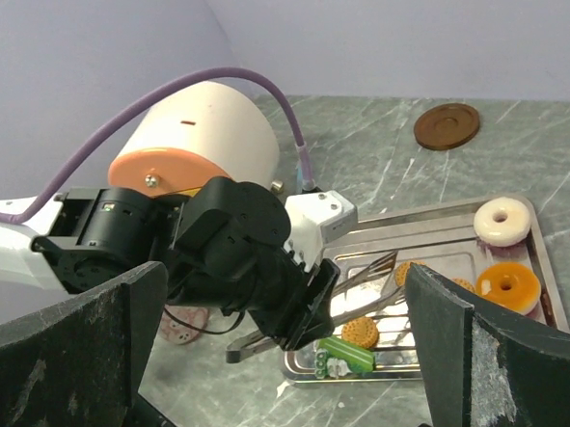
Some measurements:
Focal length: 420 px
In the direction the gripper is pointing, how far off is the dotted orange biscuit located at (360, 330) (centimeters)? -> about 16 centimeters
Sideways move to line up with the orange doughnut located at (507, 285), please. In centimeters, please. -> right: 25 centimeters
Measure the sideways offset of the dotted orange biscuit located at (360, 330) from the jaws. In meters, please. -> right: 0.08 meters
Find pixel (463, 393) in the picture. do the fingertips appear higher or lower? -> higher
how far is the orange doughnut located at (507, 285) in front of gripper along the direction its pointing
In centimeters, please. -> about 18 centimeters
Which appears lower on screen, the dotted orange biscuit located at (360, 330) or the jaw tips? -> the dotted orange biscuit located at (360, 330)
